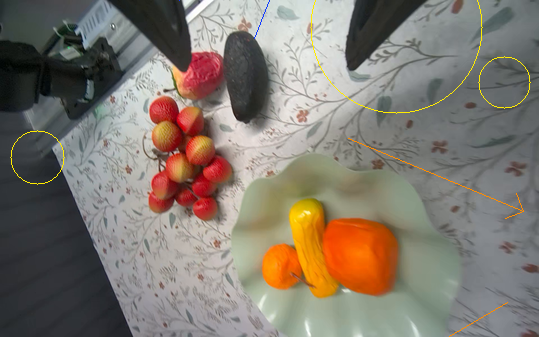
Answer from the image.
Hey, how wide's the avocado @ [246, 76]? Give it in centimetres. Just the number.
5.1
